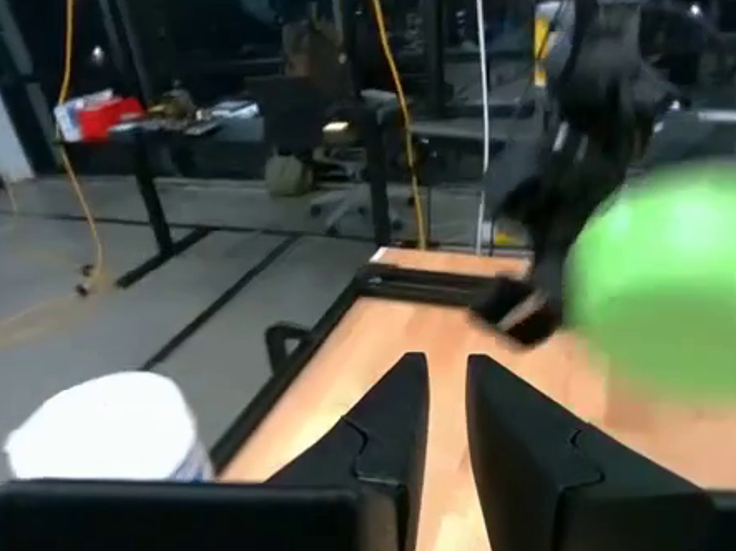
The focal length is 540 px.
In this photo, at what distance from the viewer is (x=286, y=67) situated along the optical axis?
3103mm

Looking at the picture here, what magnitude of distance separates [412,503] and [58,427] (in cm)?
36.3

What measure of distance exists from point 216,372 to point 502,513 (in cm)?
225.2

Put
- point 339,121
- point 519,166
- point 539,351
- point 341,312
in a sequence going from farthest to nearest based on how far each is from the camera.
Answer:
point 339,121 → point 341,312 → point 539,351 → point 519,166

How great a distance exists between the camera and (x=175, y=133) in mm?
2393

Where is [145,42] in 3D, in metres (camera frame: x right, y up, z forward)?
(-1.552, 1.632, 3.843)

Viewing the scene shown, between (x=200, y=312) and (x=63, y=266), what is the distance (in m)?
1.203

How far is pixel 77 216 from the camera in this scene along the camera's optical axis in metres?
4.012

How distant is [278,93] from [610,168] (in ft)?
7.336

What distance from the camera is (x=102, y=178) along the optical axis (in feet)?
14.960

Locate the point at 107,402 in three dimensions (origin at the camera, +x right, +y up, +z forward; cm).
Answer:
(-17.8, -8.7, 37.5)

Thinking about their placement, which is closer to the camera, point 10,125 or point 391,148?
point 391,148

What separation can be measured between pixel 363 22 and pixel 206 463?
129.74 inches

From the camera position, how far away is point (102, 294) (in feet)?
9.587

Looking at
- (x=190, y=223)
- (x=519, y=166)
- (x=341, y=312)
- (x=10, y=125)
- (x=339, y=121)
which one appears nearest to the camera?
(x=519, y=166)

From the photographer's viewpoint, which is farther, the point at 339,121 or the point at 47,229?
the point at 47,229

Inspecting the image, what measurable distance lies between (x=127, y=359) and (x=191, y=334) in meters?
0.284

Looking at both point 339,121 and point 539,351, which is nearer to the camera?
point 539,351

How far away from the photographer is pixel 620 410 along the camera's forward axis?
598mm

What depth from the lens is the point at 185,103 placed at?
2698mm

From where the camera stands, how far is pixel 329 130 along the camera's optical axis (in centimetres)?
223.4

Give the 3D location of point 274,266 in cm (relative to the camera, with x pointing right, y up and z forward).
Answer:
(-50.8, 4.9, 300.2)

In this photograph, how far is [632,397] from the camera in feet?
2.017
